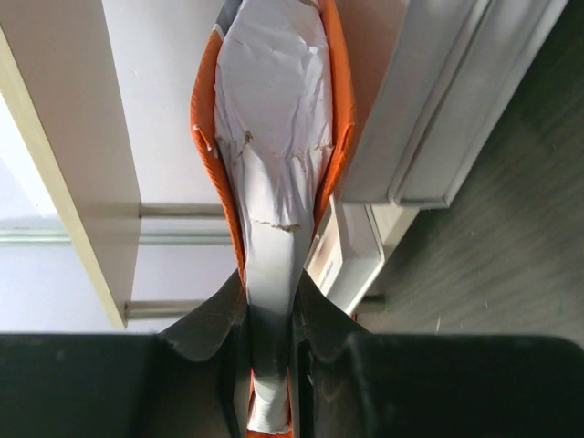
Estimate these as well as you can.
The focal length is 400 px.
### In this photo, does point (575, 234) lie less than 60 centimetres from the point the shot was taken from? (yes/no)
yes

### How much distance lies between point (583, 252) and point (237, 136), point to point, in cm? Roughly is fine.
Straight line: 25 centimetres.

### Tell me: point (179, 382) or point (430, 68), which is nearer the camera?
Closer: point (179, 382)

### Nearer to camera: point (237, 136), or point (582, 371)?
It looks like point (582, 371) is nearer.

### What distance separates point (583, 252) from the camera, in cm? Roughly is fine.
It's about 25 centimetres away.

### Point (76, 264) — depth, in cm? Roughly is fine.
It's 86 centimetres away.

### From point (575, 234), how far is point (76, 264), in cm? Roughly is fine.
It comes to 90 centimetres.

